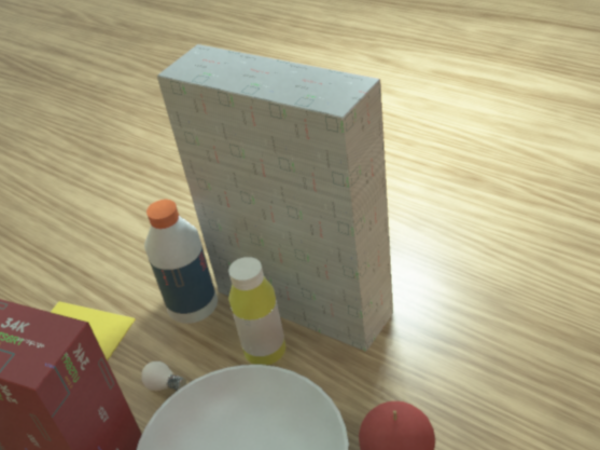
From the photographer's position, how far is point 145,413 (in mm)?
695

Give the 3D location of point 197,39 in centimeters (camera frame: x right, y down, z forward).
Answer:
(-17.9, -32.3, 129.4)

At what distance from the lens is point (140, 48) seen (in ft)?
4.264

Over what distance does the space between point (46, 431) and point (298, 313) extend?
0.278 m

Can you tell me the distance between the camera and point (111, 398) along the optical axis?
2.014ft

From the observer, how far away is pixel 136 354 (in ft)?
2.477

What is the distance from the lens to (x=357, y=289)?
0.667 m

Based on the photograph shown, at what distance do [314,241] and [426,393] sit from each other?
175mm

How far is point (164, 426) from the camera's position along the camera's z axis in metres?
0.646

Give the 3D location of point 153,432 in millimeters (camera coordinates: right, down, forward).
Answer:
(-129, 183, 636)

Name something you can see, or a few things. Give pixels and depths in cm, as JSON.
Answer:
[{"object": "bottle", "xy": [255, 313], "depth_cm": 67.4}, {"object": "box", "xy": [45, 395], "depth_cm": 53.3}]

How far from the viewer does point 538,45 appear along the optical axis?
1121 millimetres

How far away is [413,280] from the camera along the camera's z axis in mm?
788

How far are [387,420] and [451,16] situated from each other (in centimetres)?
82.5
